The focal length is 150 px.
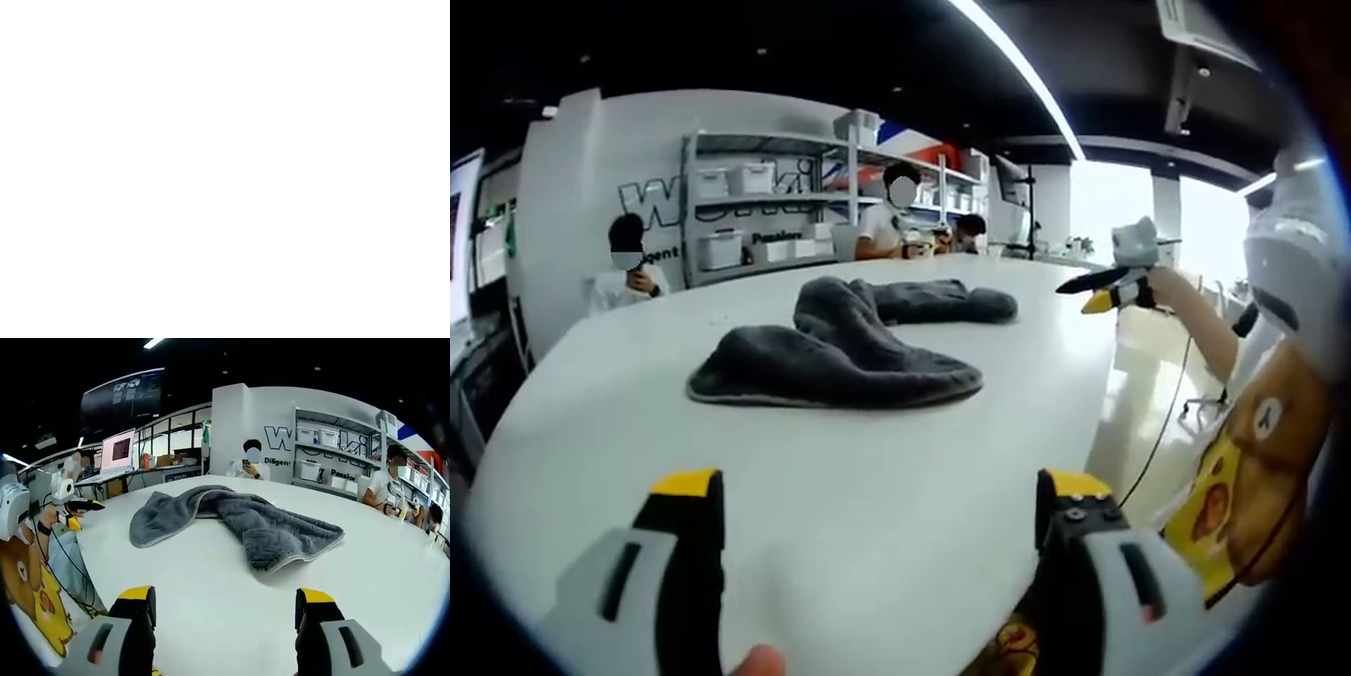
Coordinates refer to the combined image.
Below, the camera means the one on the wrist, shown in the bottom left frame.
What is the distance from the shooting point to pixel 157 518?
0.34 meters

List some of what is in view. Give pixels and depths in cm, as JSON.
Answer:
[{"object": "towel", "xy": [232, 518], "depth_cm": 34.5}, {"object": "table", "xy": [211, 585], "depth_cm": 20.3}, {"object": "lit monitor", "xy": [118, 451], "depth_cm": 64.1}]

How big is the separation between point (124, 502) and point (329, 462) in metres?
2.94

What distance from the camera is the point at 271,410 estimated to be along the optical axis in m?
2.19

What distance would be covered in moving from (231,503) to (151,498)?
0.25 metres

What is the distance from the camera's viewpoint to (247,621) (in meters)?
0.15

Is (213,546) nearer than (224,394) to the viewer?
Yes

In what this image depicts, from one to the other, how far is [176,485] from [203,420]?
3432 mm

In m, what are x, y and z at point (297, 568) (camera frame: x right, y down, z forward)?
(0.127, 0.089, 0.235)

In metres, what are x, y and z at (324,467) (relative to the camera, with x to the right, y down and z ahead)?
(1.784, -0.920, 2.160)

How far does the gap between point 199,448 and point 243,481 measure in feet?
8.73

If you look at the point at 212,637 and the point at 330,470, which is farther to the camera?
the point at 330,470

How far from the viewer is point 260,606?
16.7cm

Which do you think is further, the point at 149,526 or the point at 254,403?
the point at 254,403

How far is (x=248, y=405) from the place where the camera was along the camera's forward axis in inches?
87.80

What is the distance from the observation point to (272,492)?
76.7 cm

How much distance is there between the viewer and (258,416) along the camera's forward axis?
91.74 inches

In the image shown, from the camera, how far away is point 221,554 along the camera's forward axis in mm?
272
